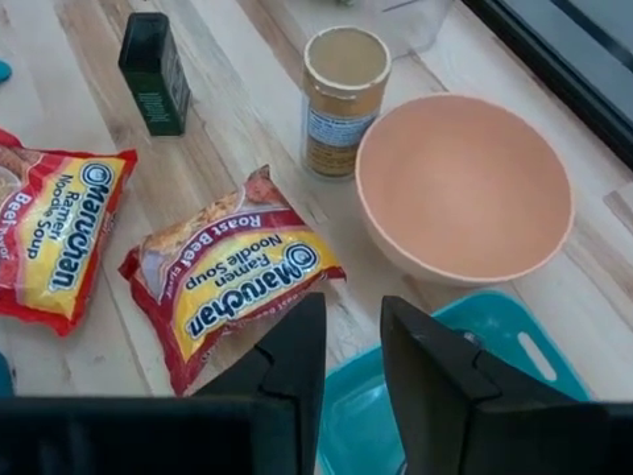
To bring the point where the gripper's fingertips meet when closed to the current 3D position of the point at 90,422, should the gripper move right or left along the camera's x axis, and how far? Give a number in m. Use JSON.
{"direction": "left", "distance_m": 0.028}

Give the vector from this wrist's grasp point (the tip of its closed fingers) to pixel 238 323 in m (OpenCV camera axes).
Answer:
(-0.058, 0.034, 0.151)

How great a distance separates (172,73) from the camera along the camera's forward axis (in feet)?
1.129

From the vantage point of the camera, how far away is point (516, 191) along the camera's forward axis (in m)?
0.325

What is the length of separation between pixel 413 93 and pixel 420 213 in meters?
0.141

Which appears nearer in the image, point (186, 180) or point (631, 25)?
point (186, 180)

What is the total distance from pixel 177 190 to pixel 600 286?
35.4 cm

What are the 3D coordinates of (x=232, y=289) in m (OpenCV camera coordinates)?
(-0.052, 0.032, 0.265)

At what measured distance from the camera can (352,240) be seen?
34.8cm

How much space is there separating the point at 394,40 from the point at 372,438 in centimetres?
35.4

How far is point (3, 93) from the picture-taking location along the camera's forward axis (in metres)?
0.393

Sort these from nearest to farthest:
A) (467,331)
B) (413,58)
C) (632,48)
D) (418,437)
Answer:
1. (418,437)
2. (467,331)
3. (413,58)
4. (632,48)

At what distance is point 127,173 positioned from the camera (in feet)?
1.118

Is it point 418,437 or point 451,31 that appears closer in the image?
point 418,437

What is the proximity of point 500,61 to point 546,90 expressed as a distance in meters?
0.056

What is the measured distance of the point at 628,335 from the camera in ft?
1.069

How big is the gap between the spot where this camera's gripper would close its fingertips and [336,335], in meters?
0.212

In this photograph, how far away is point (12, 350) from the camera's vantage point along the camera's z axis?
297mm

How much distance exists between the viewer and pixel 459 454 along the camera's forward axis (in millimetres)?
62

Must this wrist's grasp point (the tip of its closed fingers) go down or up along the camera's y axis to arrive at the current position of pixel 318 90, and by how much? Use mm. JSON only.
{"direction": "up", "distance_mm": 114}

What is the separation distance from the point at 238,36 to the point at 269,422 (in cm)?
46.6

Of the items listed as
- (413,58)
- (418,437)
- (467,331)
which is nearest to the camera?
(418,437)

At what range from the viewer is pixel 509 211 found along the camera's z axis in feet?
1.075

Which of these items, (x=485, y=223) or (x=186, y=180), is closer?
(x=485, y=223)

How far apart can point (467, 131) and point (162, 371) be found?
0.288m

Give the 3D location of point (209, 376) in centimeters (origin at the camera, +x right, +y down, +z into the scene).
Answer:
(-7.5, 9.7, 29.7)

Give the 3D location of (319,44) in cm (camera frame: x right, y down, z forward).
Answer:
(0.2, -12.9, 28.6)
